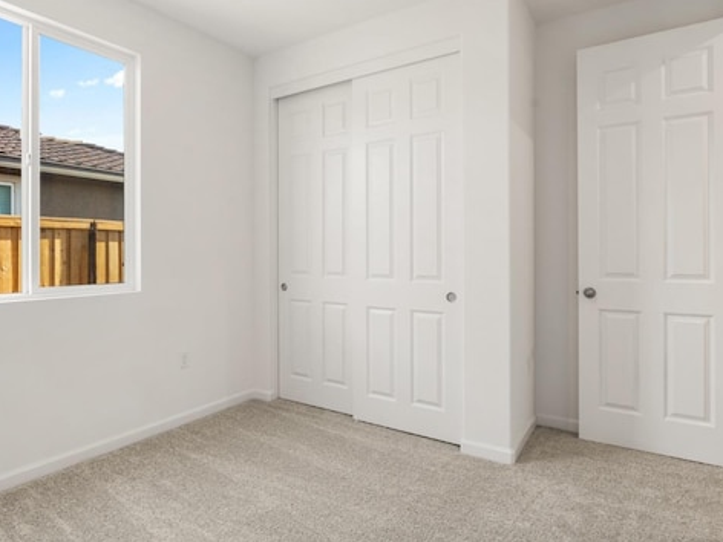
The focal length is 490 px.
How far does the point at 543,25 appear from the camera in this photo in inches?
130

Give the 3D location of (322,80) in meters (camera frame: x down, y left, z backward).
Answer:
(-1.35, 0.29, -3.43)

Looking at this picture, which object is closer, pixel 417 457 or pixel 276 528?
pixel 276 528

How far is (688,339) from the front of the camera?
9.39 feet

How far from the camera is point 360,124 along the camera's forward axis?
3.30 metres

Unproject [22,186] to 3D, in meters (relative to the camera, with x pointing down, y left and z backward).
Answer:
(-0.45, 1.78, -2.39)

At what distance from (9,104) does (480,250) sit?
2.62 m

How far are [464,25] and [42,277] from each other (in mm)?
2738

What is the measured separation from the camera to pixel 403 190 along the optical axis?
3.15m

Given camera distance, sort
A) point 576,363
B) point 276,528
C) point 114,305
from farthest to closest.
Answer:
point 576,363, point 114,305, point 276,528

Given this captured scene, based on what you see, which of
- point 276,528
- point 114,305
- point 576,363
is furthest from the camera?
point 576,363

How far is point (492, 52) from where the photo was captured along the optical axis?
2.74 metres

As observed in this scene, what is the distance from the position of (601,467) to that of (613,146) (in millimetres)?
1827

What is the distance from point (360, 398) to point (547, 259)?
155 centimetres

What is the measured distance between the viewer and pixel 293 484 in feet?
7.82

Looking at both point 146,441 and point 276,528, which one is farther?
point 146,441

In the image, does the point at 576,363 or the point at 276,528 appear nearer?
the point at 276,528

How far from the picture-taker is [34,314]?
235cm

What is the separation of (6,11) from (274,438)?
2.73m

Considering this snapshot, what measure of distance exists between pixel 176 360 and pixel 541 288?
2.47 meters

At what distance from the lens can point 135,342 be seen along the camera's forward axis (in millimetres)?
2866

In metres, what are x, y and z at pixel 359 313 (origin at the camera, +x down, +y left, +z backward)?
(0.29, 0.03, -3.37)

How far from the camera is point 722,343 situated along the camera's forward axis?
279cm
